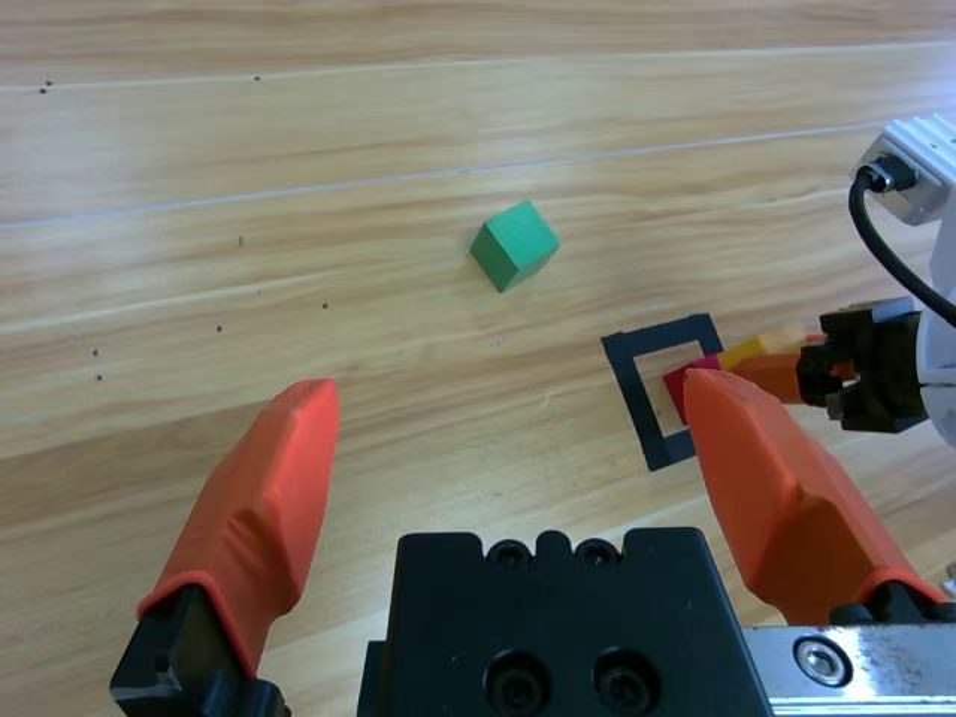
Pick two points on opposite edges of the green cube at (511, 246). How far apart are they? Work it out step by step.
Physical size ≈ 5.6 cm
Endpoints: (481, 268), (546, 223)
Size in pixels = √((546 − 481)² + (268 − 223)²) = 79 px
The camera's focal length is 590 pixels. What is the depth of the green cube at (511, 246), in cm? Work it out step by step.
Depth = focal length × physical size / size in pixels = 590 × 5.6 / 79 = 41.8 cm
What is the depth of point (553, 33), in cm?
52.0
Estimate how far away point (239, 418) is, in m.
0.354
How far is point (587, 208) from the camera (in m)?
0.471
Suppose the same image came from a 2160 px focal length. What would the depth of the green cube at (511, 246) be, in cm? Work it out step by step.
Depth = focal length × physical size / size in pixels = 2160 × 5.6 / 79 = 153.1 cm
